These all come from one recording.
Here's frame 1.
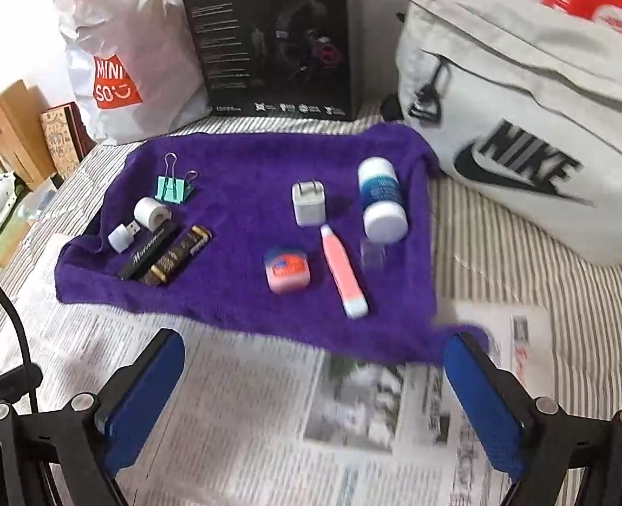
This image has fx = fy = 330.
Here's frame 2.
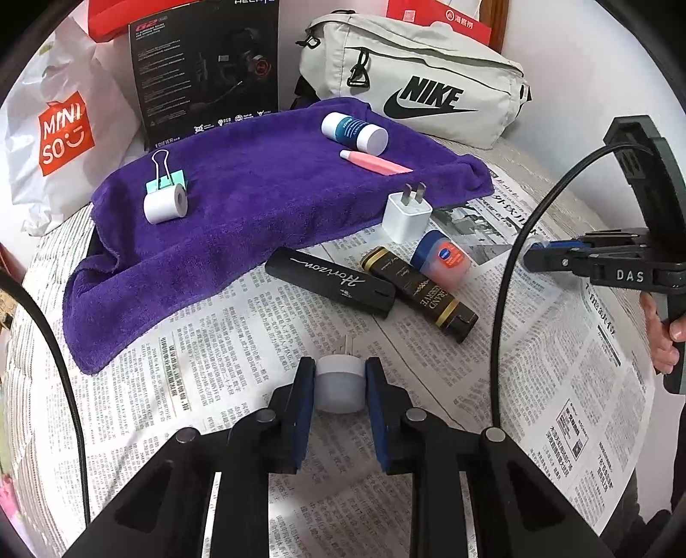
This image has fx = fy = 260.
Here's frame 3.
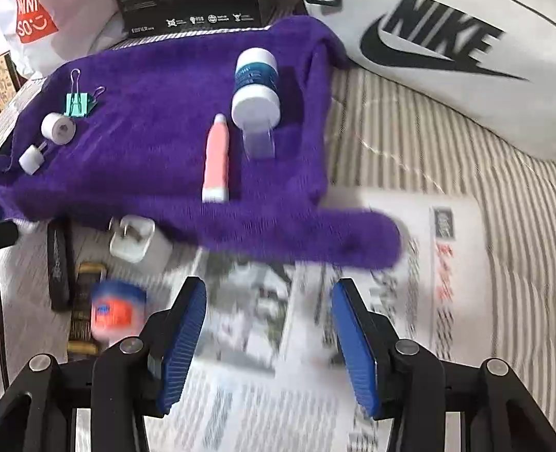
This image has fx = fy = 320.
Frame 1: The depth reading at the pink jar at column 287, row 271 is 25.4cm.
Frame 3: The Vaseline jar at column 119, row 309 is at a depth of 16.0cm.
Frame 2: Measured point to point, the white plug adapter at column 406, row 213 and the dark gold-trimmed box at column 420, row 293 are 5.7cm apart.
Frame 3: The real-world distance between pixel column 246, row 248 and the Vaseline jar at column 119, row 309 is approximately 8.3cm.
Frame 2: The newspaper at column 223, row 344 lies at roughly 13.5cm from the camera.
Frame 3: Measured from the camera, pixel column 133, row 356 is 7.3cm away.
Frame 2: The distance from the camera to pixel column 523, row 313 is 15.2cm.
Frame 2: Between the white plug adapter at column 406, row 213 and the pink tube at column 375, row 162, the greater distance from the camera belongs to the pink tube.
